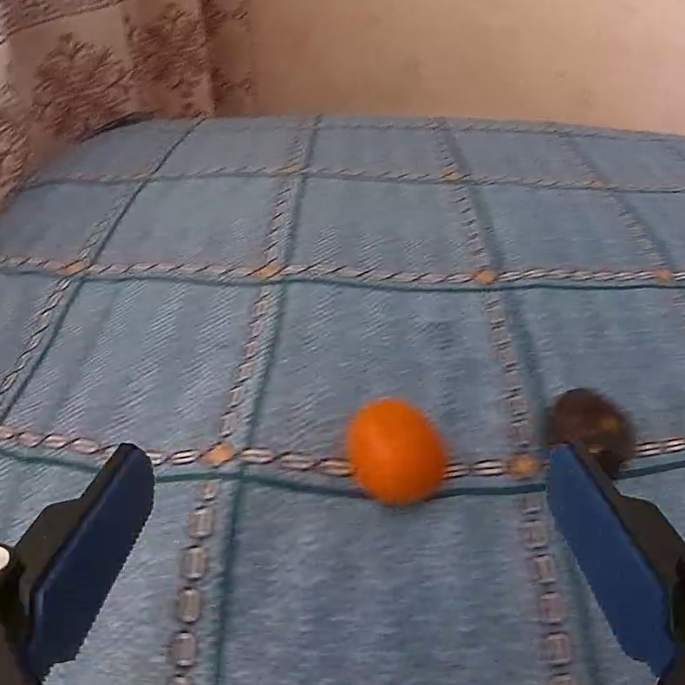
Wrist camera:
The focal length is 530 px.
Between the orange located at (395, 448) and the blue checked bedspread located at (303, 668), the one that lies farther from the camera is the orange.
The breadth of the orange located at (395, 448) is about 3 centimeters.
